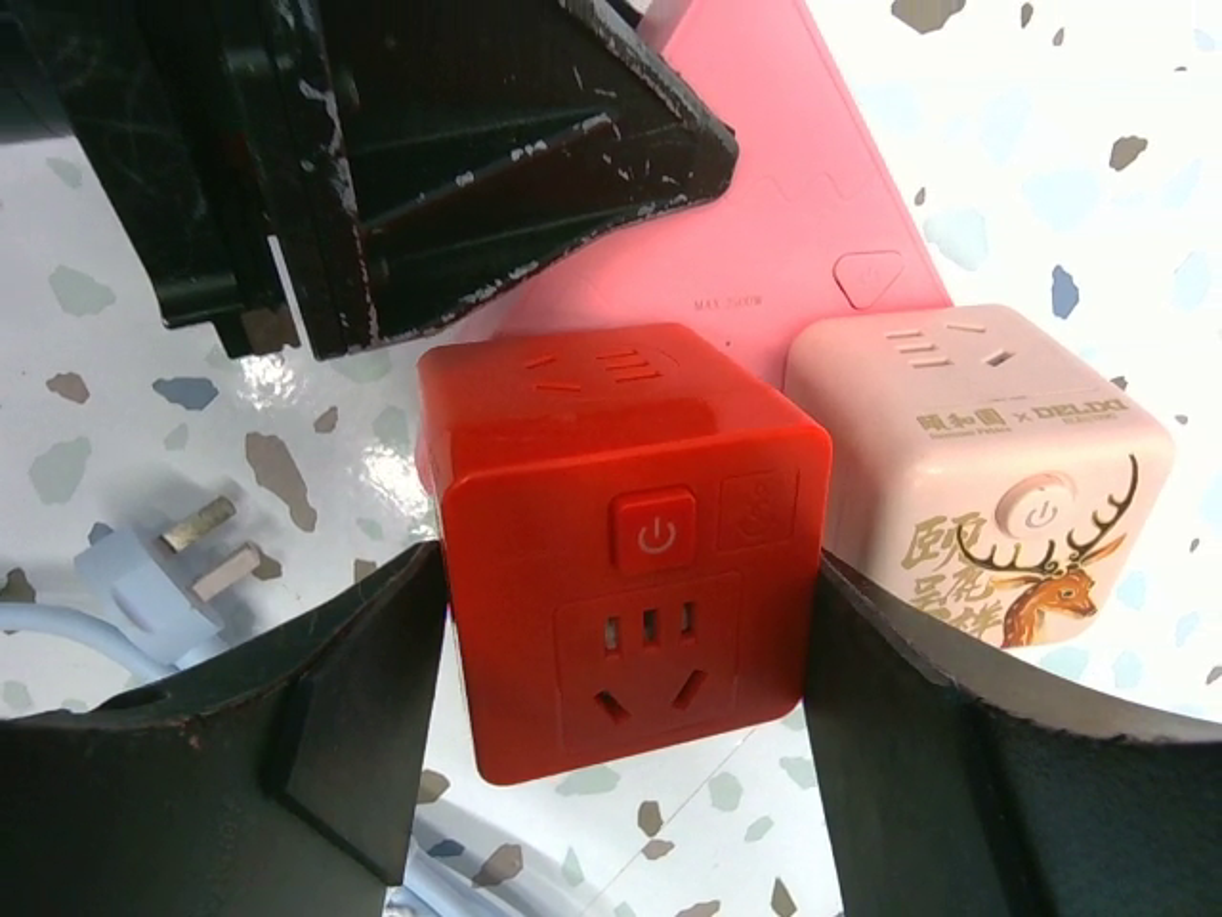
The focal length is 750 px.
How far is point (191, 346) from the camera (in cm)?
19.8
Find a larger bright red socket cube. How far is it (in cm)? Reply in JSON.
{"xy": [619, 553], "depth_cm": 10.9}
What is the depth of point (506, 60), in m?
0.106
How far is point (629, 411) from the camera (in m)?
0.116
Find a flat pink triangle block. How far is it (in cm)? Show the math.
Pixel: (764, 211)
Opposite edges: (450, 331), (865, 128)
Apparent size = √((865 − 450)² + (331 − 128)²) = 462 px
Physical size ≈ 9.8 cm
Depth = focal length × physical size / apparent size = 750 × 9.8 / 462 = 15.9 cm
